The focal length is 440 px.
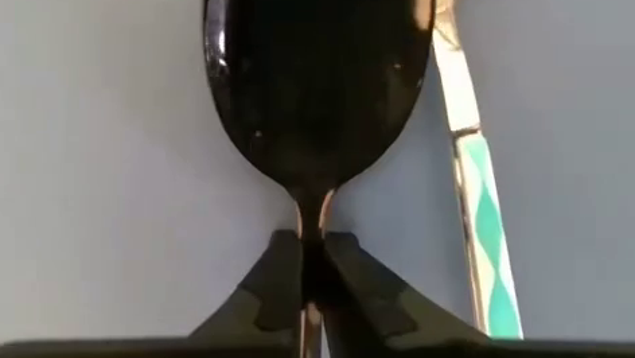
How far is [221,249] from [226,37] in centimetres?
5.3

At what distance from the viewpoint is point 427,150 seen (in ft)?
0.330

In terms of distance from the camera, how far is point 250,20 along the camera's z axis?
8.7cm

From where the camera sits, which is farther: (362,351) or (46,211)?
(46,211)

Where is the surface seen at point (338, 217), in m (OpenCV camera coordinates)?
(0.005, 0.009, 0.107)

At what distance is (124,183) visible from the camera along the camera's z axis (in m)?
0.107

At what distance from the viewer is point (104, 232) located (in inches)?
4.35

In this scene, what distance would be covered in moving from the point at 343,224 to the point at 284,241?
1.9 centimetres

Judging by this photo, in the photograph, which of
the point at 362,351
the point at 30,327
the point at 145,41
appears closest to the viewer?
the point at 362,351

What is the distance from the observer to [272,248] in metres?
0.090

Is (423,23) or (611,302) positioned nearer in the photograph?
(423,23)

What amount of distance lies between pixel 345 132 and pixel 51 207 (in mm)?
79

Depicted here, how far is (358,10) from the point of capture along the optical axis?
86 millimetres

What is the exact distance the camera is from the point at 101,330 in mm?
119

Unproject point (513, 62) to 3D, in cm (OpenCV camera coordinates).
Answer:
(4.0, -2.4, 9.6)

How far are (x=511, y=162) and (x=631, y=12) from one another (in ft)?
0.120

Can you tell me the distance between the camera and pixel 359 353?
3.11 inches

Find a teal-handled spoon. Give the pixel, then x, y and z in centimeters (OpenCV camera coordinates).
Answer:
(486, 228), at (3.8, 1.1, 10.5)
